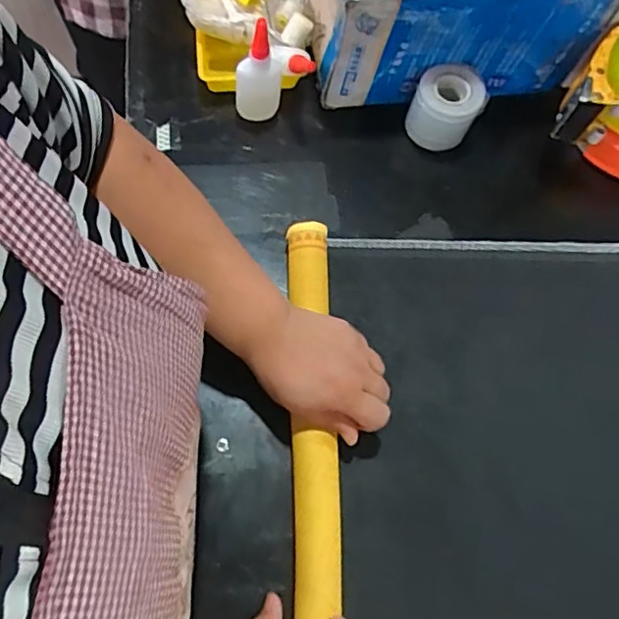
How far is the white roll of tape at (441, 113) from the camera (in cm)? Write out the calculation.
Opposite edges: (469, 68), (416, 146)
Actual size ≈ 10.2 cm
Size in pixels = √((469 - 416)² + (146 - 68)²) = 94 px
Focal length ≈ 600 px
Depth = focal length · actual size / size in pixels = 600 · 10.2 / 94 = 65.1 cm
